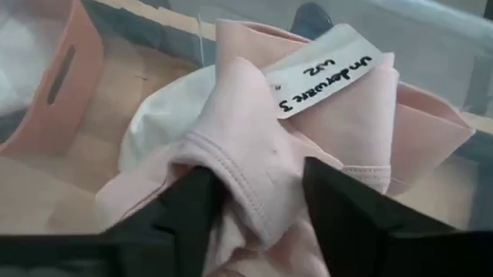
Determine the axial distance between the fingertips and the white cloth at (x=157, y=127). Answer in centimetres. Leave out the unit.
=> 11.8
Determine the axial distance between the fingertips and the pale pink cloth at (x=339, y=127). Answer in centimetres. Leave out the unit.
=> 1.0
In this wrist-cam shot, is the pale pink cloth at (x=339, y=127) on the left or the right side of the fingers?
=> right
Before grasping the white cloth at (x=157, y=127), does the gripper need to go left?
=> Yes.
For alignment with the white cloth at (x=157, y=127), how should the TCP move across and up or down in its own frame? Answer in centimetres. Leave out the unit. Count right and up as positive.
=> -7.2, -3.1
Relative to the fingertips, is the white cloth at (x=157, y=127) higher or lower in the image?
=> Higher.
